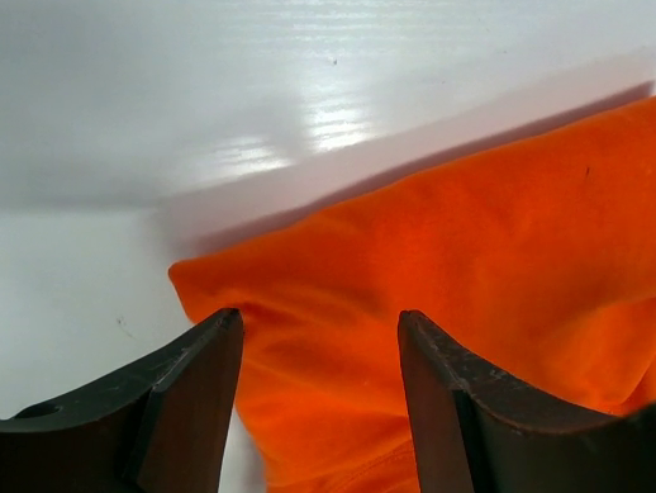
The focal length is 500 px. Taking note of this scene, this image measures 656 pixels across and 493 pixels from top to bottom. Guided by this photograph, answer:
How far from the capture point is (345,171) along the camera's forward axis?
17.8 centimetres

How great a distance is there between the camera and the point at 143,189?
162 millimetres

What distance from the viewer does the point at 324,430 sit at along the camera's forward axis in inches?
8.10

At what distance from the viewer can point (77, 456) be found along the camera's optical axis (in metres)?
0.057

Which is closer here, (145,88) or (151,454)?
(151,454)

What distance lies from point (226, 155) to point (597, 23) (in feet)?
0.445

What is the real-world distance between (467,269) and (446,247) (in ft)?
0.043

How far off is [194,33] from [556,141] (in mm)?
123

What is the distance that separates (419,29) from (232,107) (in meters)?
0.063

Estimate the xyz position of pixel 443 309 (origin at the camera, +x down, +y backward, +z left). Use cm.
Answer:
(2.3, -18.1, -4.3)

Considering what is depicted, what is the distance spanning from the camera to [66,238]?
0.540 ft

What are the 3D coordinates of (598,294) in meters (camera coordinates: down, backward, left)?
(0.019, -0.194, -0.108)

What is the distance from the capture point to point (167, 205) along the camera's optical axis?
16.8 centimetres

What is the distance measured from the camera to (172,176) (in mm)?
162

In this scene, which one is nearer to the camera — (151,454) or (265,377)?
(151,454)

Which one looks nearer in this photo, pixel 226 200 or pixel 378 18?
pixel 378 18

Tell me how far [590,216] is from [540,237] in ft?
0.066

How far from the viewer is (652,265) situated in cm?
18.9

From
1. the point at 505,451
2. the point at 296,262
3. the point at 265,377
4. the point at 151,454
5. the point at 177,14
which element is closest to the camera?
the point at 505,451

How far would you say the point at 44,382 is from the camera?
196 millimetres

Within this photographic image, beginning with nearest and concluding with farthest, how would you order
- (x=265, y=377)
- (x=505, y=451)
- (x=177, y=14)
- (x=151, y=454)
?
(x=505, y=451) → (x=151, y=454) → (x=177, y=14) → (x=265, y=377)

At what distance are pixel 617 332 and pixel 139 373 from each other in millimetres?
220

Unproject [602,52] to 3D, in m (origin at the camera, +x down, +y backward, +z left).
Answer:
(-0.070, -0.179, -0.099)
